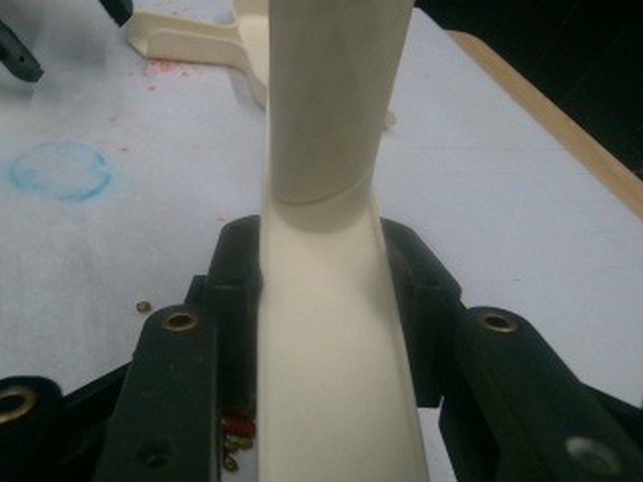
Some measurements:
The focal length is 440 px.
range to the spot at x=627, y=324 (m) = 0.266
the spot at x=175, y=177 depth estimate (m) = 0.235
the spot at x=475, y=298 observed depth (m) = 0.243
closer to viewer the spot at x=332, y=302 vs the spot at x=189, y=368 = spot at x=189, y=368
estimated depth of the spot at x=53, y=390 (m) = 0.058
